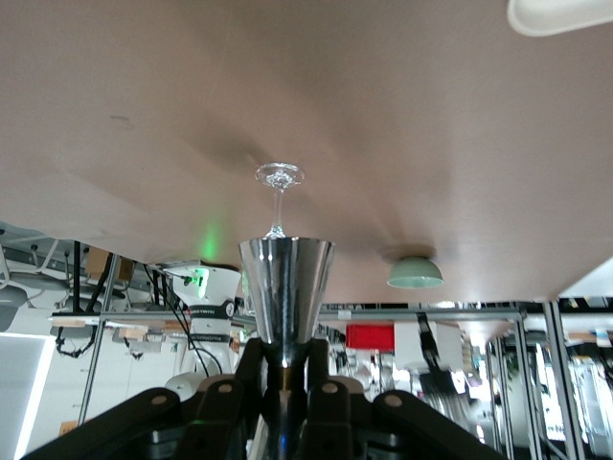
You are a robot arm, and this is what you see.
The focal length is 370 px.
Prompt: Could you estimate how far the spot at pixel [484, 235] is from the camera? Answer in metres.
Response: 0.736 m.

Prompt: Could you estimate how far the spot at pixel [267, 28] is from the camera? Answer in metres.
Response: 0.292 m.

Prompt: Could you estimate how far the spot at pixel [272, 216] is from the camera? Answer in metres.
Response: 0.675 m.

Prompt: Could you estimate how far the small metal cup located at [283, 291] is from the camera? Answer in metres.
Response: 0.139 m.

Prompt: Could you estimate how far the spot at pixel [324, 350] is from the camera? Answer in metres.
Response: 0.149 m.

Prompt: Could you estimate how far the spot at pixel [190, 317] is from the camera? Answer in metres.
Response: 1.043 m.

